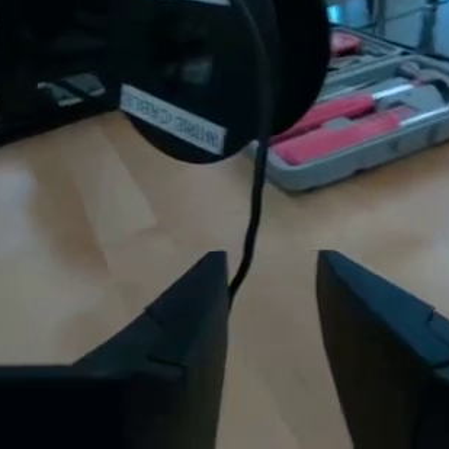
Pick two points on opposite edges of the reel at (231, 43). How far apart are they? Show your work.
Physical size ≈ 7.0 cm
Opposite edges: (110, 47), (329, 40)
Size in pixels = √((329 − 110)² + (47 − 40)²) = 219 px
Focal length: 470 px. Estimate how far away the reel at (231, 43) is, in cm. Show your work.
Distance = focal length × physical size ÷ size in pixels = 470 × 7.0 ÷ 219 = 15.0 cm
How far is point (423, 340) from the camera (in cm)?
6.4
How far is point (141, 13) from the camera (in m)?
0.143
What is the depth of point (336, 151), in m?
0.322
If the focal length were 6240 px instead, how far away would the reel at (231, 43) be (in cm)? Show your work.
Distance = focal length × physical size ÷ size in pixels = 6240 × 7.0 ÷ 219 = 199.5 cm
